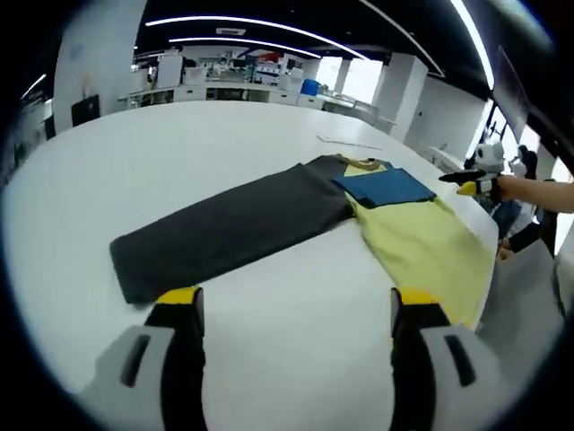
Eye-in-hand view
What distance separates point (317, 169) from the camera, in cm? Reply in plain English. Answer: Roughly 35.6 cm.
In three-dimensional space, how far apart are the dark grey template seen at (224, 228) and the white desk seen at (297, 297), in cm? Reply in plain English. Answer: Just about 10.7 cm.
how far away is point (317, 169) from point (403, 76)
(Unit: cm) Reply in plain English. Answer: roughly 464.4 cm
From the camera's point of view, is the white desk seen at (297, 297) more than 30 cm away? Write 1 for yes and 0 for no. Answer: 0
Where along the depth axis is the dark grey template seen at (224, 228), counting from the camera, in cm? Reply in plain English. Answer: About 20.0 cm.
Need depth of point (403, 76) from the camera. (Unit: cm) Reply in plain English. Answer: Approximately 296.2 cm.
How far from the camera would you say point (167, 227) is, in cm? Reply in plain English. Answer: Looks like 17.9 cm.
